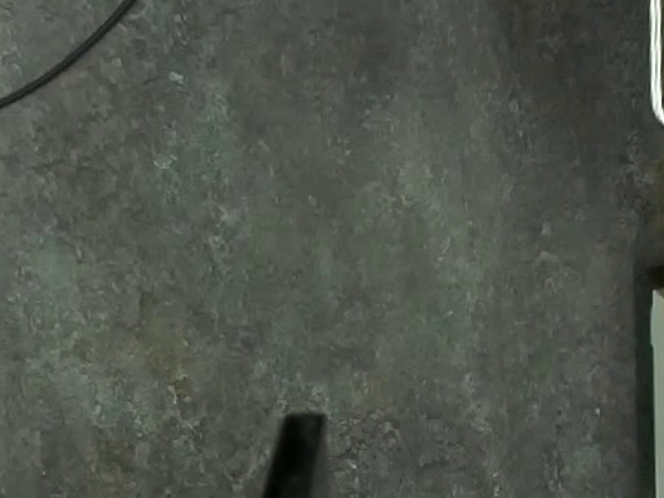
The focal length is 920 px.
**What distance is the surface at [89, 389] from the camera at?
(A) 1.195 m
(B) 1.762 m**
(A) 1.195 m

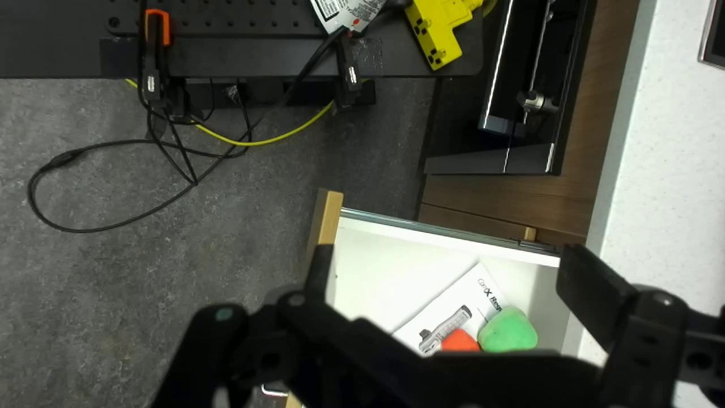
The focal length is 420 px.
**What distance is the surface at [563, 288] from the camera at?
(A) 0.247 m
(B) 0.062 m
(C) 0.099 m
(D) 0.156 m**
(D) 0.156 m

